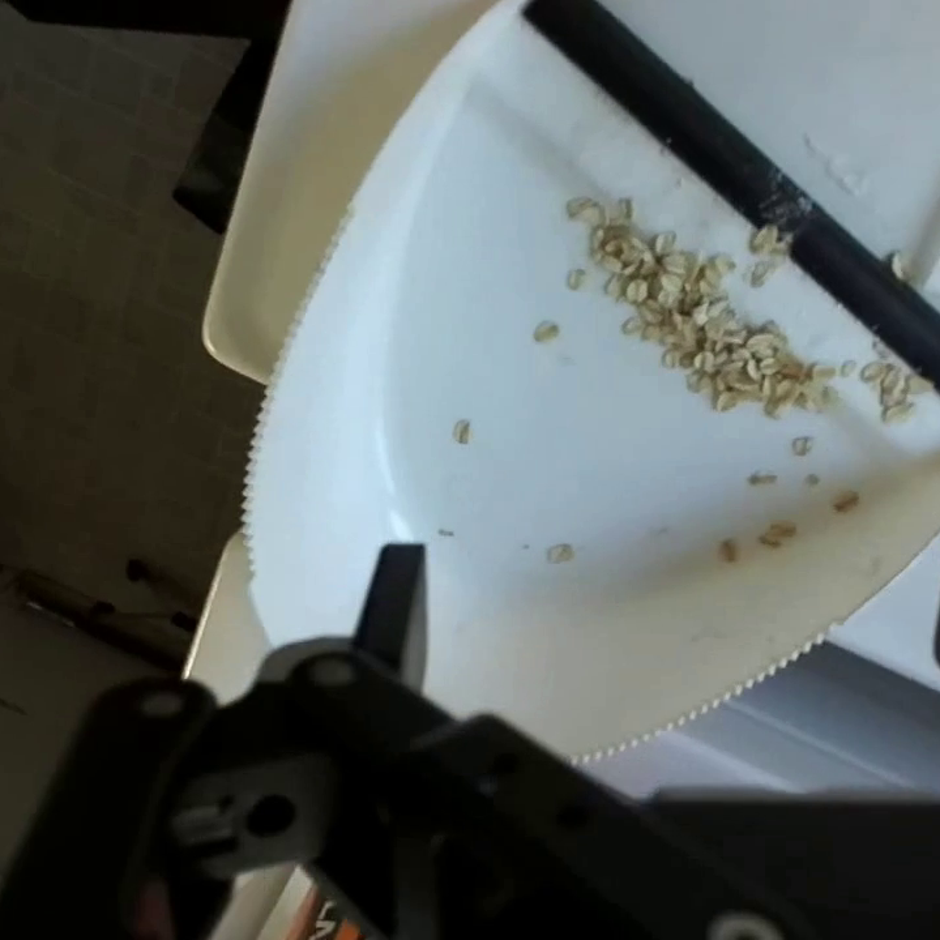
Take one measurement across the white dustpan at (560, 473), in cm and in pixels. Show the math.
Physical size ≈ 18.7 cm
Edges: (325, 259), (774, 668)
Size in the image = √((774 - 325)² + (668 - 259)²) = 607 px
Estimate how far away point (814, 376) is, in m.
0.315
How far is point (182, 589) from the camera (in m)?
1.588
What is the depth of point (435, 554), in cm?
36.6
